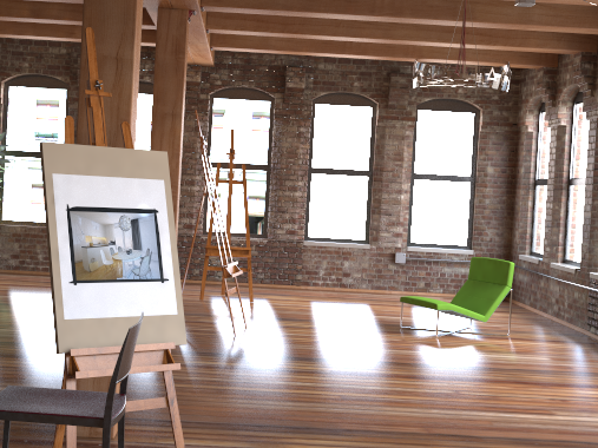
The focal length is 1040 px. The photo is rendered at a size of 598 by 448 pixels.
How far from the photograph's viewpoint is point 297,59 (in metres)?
14.8

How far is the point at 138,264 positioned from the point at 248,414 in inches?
76.9

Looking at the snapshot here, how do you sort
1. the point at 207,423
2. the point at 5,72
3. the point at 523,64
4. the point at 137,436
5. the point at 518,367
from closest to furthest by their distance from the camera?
the point at 137,436, the point at 207,423, the point at 518,367, the point at 523,64, the point at 5,72

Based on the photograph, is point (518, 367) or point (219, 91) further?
point (219, 91)

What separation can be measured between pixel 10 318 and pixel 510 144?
26.0ft

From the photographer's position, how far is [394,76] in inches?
580

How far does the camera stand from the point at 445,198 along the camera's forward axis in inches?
598

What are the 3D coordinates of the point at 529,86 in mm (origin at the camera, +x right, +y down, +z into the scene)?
(3155, -1889, 14437)

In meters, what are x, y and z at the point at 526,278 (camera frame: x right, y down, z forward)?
(3.06, 0.74, 14.20)

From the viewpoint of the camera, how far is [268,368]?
26.9 ft

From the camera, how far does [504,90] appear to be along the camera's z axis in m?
8.53

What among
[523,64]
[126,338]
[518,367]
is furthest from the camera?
[523,64]

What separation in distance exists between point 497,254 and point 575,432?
28.3 feet

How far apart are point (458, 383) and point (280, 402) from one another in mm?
1755

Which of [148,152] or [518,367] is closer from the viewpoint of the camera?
[148,152]

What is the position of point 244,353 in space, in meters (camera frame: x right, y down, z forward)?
(-0.46, 1.10, 8.89)

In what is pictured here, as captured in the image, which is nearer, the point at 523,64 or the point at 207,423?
the point at 207,423

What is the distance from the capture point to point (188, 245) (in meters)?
14.9

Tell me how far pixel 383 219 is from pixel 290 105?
211 cm

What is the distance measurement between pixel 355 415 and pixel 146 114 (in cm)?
910

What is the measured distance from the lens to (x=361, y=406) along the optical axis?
22.9 feet

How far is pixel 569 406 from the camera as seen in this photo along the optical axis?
744cm

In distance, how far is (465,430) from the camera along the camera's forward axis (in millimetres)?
6437
